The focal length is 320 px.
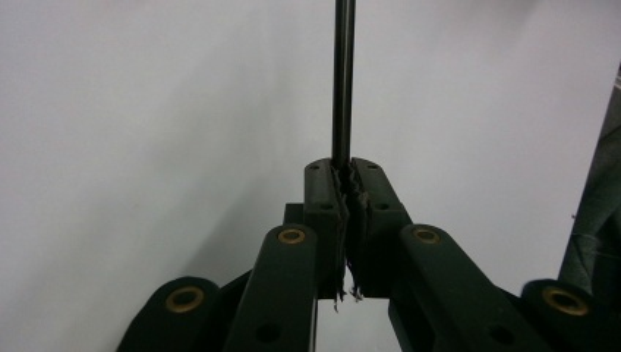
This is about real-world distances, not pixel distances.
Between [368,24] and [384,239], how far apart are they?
0.184 metres

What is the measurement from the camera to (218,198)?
0.167 meters

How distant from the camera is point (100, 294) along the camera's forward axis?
0.482 feet

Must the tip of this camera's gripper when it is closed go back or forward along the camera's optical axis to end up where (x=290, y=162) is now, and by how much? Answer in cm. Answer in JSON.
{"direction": "forward", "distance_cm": 6.5}

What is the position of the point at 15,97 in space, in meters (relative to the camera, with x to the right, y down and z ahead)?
(-0.161, -0.043, 0.173)

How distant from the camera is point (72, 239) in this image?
0.153m

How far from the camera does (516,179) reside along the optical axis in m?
0.190

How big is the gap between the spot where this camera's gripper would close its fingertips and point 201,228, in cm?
8.4

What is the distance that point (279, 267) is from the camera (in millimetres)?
61

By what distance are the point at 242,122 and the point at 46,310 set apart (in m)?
0.128

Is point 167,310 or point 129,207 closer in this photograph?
point 167,310

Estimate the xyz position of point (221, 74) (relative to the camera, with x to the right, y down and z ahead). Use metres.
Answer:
(-0.052, -0.061, 0.190)

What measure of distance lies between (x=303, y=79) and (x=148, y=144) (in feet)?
0.318

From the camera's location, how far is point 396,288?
2.89 inches

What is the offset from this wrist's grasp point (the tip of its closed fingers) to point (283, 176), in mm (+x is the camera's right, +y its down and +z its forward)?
(-25, -6, 62)

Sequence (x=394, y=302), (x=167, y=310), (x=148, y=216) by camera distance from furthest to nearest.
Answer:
(x=148, y=216), (x=394, y=302), (x=167, y=310)

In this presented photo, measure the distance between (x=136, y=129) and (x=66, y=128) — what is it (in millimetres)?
37

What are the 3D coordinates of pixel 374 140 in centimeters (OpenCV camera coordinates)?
(3.9, -2.1, 18.7)

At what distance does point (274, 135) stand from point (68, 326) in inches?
5.23

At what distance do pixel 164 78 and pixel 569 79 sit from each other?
26.8cm

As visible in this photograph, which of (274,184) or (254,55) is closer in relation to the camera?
(274,184)

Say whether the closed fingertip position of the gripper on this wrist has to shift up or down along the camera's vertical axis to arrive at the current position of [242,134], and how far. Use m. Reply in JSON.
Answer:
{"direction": "up", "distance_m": 0.030}

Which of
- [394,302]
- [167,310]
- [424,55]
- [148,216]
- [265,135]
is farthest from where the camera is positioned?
[424,55]

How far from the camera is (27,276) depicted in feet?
0.479

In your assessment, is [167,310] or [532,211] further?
[532,211]

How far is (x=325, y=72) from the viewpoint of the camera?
7.82 inches

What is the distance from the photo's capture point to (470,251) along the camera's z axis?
0.565 ft
